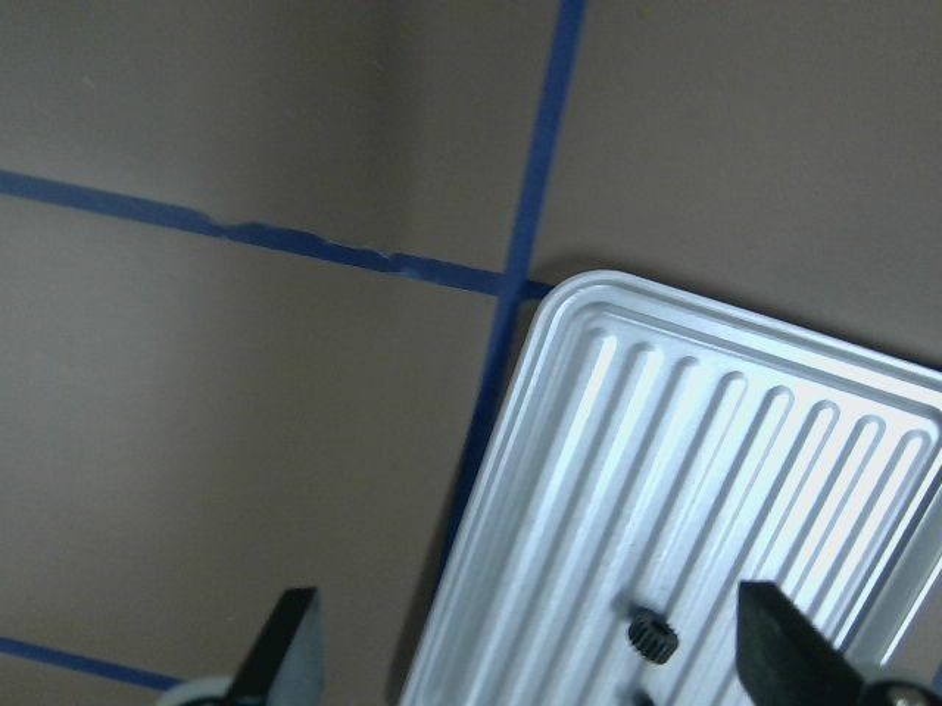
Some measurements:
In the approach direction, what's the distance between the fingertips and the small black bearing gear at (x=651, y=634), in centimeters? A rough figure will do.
13 centimeters
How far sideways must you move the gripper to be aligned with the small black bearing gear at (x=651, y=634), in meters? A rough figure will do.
0.07 meters right
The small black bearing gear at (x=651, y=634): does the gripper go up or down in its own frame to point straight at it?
down
